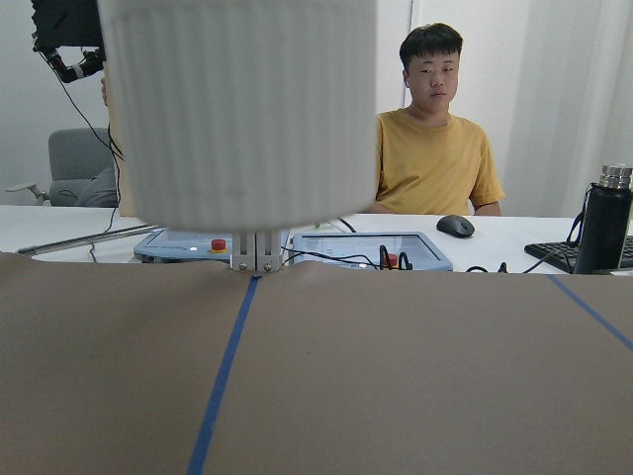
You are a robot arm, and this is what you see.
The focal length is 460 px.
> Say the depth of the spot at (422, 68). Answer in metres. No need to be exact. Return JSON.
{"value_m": 1.48}
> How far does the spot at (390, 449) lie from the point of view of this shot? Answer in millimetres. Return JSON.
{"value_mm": 319}
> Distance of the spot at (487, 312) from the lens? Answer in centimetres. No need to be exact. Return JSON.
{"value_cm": 52}
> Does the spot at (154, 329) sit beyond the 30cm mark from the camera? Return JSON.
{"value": true}
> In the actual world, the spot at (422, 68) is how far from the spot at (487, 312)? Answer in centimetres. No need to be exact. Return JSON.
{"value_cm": 115}
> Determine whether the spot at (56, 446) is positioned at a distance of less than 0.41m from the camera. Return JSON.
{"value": true}
